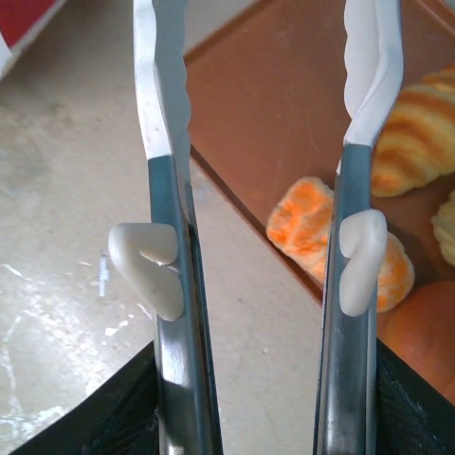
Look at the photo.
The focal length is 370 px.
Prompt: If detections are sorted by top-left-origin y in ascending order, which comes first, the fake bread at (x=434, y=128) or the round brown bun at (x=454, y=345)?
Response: the fake bread

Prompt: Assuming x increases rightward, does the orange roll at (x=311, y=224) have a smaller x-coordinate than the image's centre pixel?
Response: no

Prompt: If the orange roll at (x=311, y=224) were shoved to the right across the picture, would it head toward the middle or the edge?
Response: the edge

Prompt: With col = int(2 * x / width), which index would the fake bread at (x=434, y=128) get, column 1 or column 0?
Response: column 1

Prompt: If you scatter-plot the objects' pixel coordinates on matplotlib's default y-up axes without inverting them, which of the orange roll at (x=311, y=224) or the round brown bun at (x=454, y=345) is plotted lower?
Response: the orange roll

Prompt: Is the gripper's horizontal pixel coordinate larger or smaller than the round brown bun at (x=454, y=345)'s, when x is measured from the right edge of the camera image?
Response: larger

